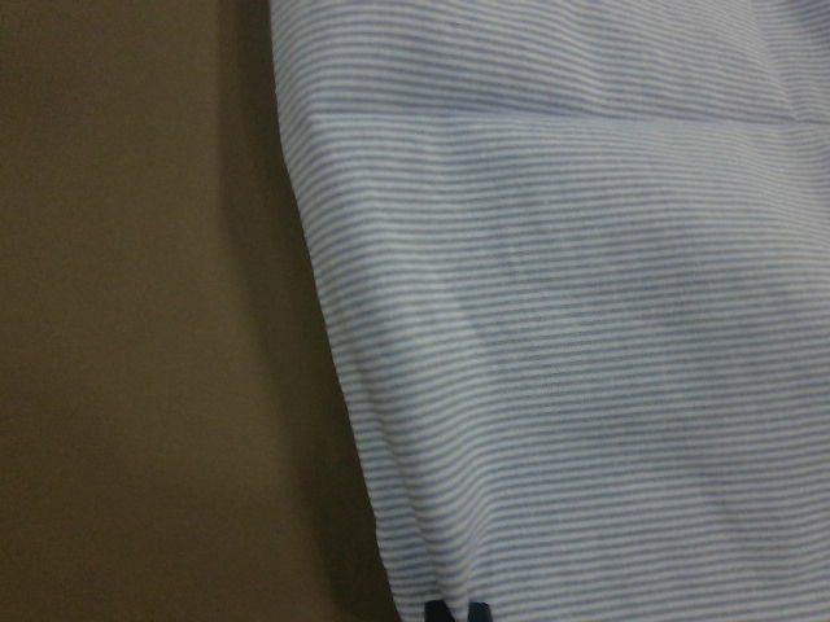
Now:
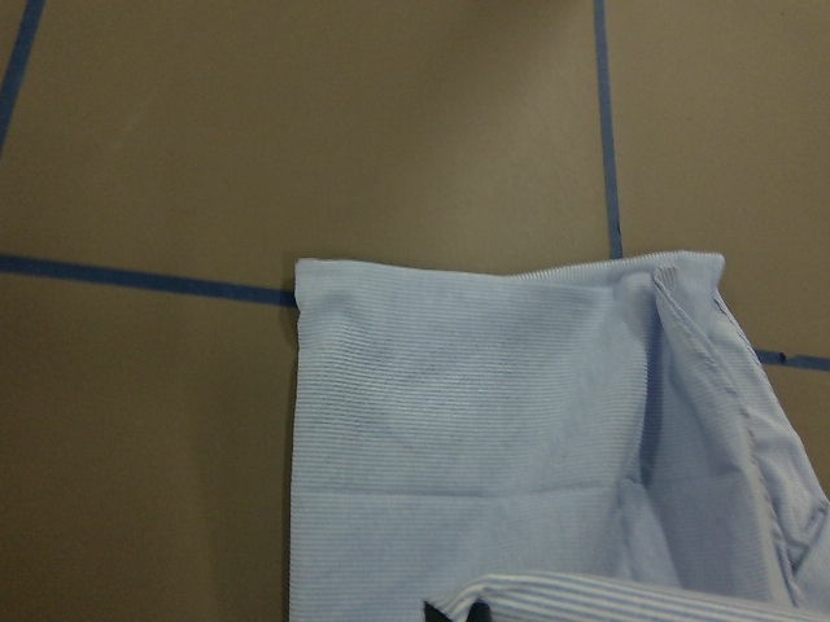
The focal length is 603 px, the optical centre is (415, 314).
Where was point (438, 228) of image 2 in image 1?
out of view
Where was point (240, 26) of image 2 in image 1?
out of view
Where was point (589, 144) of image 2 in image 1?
out of view
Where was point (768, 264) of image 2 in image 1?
out of view
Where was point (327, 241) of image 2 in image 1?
out of view
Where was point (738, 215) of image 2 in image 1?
out of view
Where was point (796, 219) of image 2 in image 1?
out of view
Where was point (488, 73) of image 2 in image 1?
out of view
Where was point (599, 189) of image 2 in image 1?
out of view
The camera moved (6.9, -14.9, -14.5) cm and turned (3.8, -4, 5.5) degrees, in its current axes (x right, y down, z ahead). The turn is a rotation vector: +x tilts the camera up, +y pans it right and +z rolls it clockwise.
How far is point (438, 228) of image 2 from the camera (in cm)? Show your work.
Same point in image 1: out of view, so can't triangulate
Depth ≈ 38.8 cm
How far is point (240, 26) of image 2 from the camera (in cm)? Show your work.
Same point in image 1: out of view, so can't triangulate
Depth ≈ 39.5 cm
